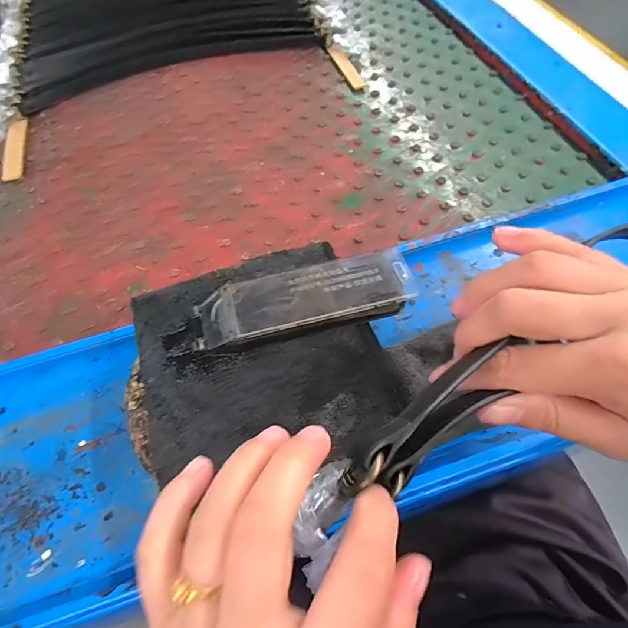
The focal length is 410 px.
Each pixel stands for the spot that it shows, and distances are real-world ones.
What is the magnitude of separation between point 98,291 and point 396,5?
2.246 feet

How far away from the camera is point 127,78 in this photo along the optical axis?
2.047 ft

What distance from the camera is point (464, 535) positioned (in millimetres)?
455

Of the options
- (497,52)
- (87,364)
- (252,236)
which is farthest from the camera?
(497,52)

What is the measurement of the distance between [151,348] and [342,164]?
1.093ft

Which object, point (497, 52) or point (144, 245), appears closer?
point (144, 245)

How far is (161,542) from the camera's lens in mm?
130

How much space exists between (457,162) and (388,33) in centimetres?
32.5

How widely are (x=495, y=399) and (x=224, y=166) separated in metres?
0.433

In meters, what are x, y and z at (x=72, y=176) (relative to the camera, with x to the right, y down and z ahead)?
(-0.302, -0.171, 0.509)

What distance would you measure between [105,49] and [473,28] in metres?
0.569

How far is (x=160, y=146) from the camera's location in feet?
1.737

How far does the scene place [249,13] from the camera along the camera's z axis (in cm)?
70.3

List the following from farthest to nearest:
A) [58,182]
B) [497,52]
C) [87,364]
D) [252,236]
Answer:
[497,52] → [58,182] → [252,236] → [87,364]

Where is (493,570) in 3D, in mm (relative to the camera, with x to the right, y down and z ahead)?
(190, 273, 435)

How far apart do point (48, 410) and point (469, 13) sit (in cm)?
78.0

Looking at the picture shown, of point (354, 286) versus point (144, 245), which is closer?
point (354, 286)

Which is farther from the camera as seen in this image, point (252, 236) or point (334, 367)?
point (252, 236)

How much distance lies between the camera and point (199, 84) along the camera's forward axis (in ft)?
1.990

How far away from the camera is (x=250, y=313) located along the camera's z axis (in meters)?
0.266

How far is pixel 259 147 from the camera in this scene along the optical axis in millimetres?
517

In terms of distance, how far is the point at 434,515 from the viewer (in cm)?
46.7

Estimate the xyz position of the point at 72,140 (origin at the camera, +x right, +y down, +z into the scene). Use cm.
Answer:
(-32.4, -23.2, 55.0)
